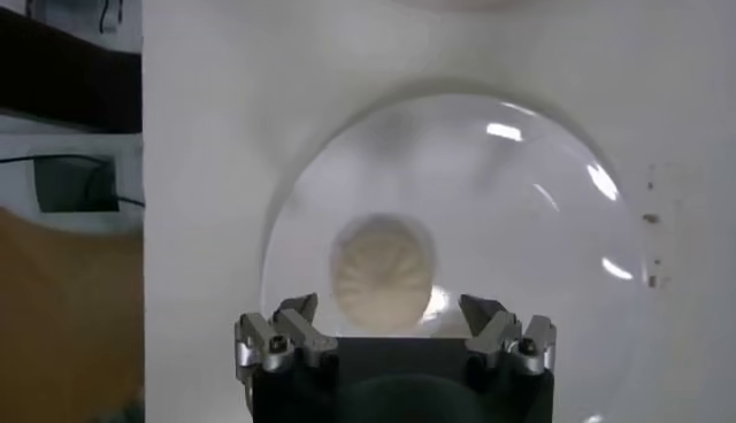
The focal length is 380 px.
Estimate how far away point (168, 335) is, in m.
0.313
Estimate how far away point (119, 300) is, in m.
1.001
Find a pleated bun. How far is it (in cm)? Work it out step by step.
Location: (383, 272)
Edge pixels: (331, 273), (432, 273)
Apparent size = 432 − 331 = 101 px
True size ≈ 8.5 cm
Distance from the camera = focal length × true size ÷ apparent size = 380 × 8.5 ÷ 101 = 32.0 cm
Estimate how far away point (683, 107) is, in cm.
33.1
